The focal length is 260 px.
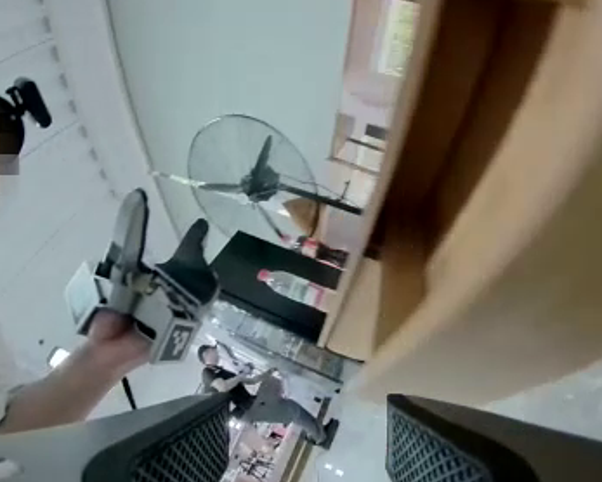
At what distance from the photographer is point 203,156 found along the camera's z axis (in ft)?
4.268

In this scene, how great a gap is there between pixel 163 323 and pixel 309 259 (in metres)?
1.040

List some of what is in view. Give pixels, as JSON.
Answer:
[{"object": "drawer", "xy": [562, 146]}]

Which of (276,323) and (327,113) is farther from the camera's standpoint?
(327,113)

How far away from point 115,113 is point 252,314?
212.1 cm

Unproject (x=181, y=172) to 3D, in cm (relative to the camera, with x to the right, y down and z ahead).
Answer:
(-109.7, -64.5, 231.1)

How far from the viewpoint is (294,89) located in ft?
4.621

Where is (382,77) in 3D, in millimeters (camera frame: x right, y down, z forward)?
(404, -840, 1212)

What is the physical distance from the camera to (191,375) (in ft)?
11.694

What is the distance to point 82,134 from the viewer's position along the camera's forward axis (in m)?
1.893

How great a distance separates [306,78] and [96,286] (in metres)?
1.463

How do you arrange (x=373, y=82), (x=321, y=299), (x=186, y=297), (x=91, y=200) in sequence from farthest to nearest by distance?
(x=91, y=200)
(x=373, y=82)
(x=321, y=299)
(x=186, y=297)

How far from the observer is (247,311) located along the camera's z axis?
1046 mm

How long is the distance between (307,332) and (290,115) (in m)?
1.246

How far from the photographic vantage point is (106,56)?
1556 millimetres

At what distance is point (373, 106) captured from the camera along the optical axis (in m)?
1.340

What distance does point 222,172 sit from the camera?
4.358ft

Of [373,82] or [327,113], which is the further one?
[327,113]
